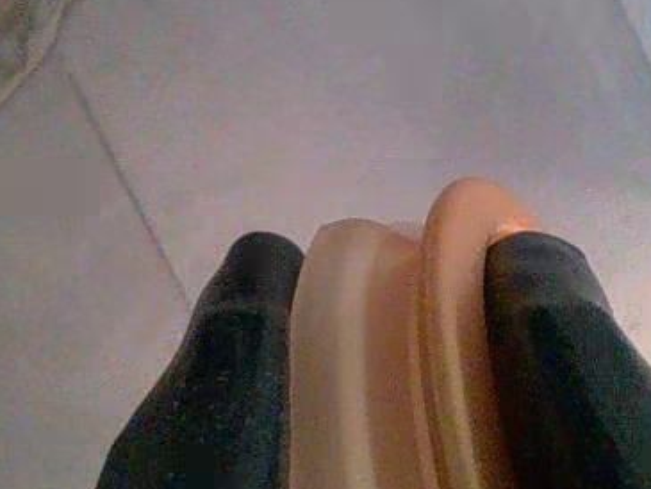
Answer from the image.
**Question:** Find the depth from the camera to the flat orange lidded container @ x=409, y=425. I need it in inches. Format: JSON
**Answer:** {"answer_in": 2.9}

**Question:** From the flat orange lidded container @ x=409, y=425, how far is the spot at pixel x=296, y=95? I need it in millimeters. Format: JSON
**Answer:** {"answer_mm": 632}

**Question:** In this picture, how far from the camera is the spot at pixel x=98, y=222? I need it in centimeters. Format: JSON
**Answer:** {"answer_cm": 67.6}

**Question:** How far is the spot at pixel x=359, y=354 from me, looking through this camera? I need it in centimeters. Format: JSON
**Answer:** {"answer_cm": 7.9}

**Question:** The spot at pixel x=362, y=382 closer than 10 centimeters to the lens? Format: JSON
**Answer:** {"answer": true}

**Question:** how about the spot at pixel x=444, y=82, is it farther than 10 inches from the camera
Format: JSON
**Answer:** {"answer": true}

